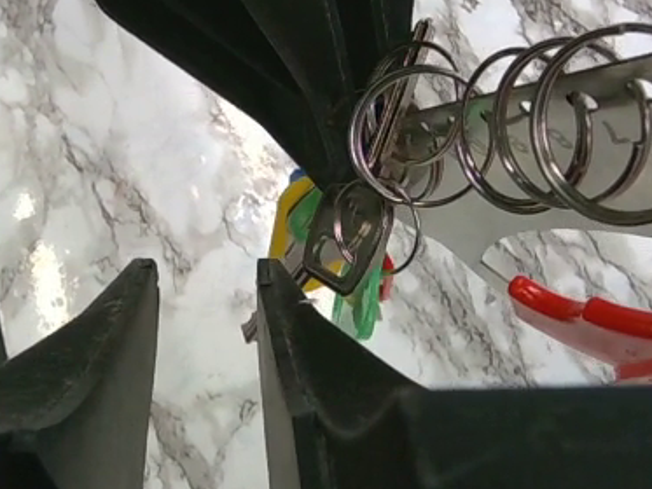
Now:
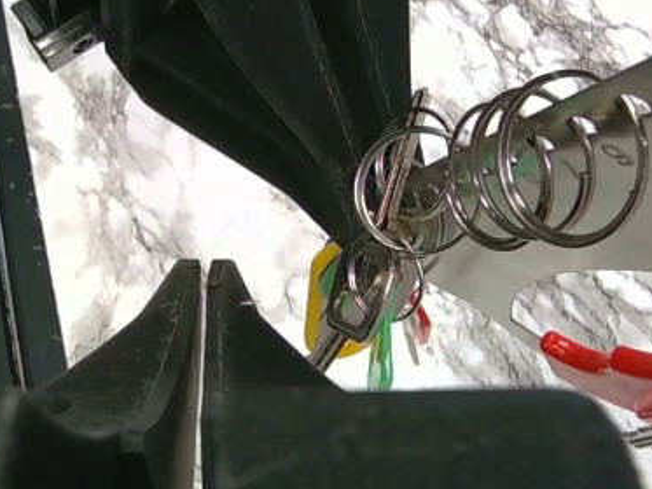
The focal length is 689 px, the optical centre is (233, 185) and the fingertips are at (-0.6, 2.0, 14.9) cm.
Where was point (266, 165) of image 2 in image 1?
[238, 91]
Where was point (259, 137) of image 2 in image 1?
[236, 60]
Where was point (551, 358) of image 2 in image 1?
[517, 302]
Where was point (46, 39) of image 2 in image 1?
out of view
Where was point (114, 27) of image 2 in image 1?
out of view
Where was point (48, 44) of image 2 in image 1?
out of view
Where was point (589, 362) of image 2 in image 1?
[559, 309]
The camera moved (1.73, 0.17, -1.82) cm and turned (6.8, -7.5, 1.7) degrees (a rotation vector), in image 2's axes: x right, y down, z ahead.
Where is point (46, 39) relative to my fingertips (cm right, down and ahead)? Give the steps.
Match in image 1: out of view, so can't triangulate
Depth ~ 15.9 cm
Right of the camera = (x - centre x) * depth / focal length = (46 - 233) * 15.9 / 689 = -4.3 cm
Down from the camera = (y - centre y) * depth / focal length = (39 - 185) * 15.9 / 689 = -3.4 cm
From the fingertips = (right, down, depth) - fingertips = (-4.3, -3.4, 15.9) - (-0.6, 2.0, 14.9) = (-3.7, -5.4, 1.0) cm
Would the fingertips close on that exact spot? no
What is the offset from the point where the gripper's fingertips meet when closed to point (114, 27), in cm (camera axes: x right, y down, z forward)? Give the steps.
Match in image 1: out of view, so can't triangulate
Depth ~ 14.9 cm
Right of the camera = (x - centre x) * depth / focal length = (114 - 233) * 14.9 / 689 = -2.6 cm
Down from the camera = (y - centre y) * depth / focal length = (27 - 185) * 14.9 / 689 = -3.4 cm
From the fingertips = (right, down, depth) - fingertips = (-2.6, -3.4, 14.9) - (-0.6, 2.0, 14.9) = (-2.0, -5.4, 0.0) cm
Would the fingertips close on that exact spot? no
